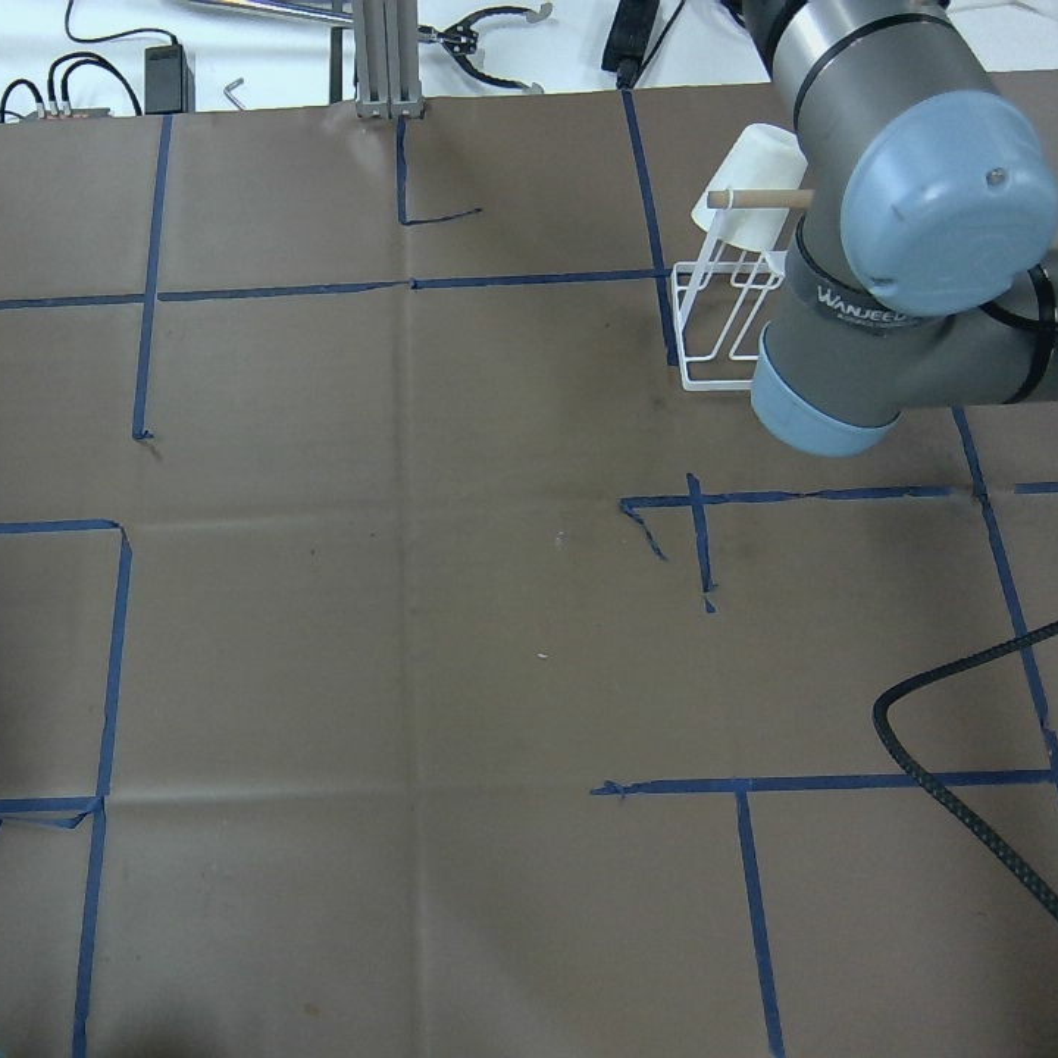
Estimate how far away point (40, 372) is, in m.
0.971
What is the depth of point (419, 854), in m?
0.769
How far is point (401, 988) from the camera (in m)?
0.731
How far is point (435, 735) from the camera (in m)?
0.801
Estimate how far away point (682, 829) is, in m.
0.767
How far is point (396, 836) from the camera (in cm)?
77.3
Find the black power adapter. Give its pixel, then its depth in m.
(169, 80), 1.200 m
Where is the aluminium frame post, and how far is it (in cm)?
(387, 40), 98.1 cm
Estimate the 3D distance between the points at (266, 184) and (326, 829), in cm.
64.1
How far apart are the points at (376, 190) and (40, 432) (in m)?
0.409
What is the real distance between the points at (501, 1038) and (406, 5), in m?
0.871
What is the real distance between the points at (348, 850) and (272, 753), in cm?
9.6
